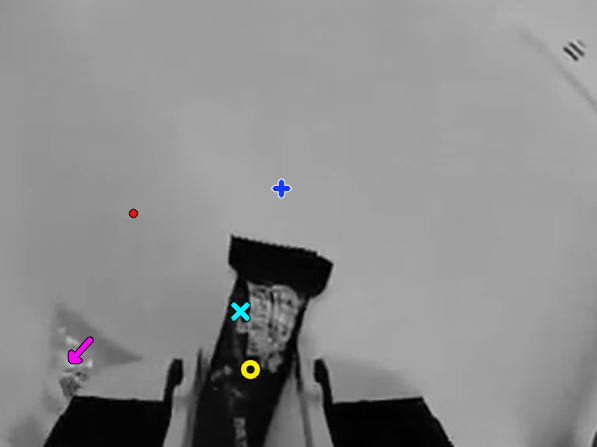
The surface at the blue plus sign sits 17.1 cm from the camera.
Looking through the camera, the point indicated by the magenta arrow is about 11.9 cm away.
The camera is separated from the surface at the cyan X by 14.1 cm.
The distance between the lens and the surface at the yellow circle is 13.2 cm.
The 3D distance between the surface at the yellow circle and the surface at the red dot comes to 8.2 cm.
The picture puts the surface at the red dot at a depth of 16.4 cm.
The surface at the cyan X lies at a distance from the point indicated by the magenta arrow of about 6.2 cm.
